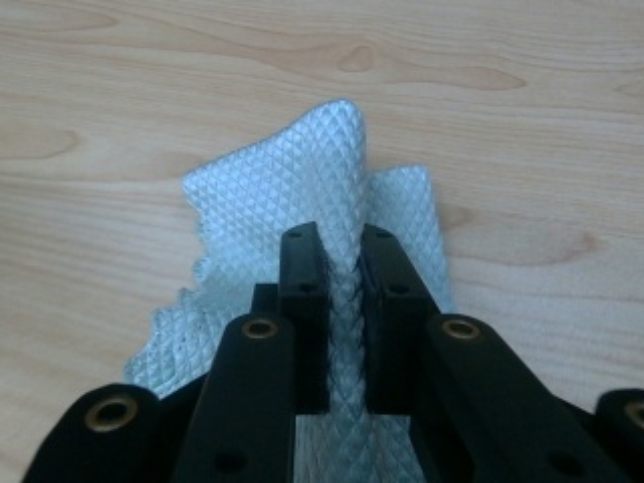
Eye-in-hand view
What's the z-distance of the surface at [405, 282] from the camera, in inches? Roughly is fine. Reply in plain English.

The z-distance from the camera to the surface at [405, 282] is 3 in.

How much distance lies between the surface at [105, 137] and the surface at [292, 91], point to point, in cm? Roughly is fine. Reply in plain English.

From the surface at [105, 137] to the surface at [292, 91] it is 7 cm.

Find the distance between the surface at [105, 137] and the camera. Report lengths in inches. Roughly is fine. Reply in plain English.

The estimated depth of the surface at [105, 137] from the camera is 6 in.

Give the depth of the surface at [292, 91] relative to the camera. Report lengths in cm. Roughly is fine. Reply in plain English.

In camera coordinates, the surface at [292, 91] has a depth of 16 cm.

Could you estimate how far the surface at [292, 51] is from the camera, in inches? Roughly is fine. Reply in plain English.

The surface at [292, 51] is at a depth of 7 in.

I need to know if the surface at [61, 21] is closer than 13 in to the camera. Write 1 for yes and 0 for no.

1

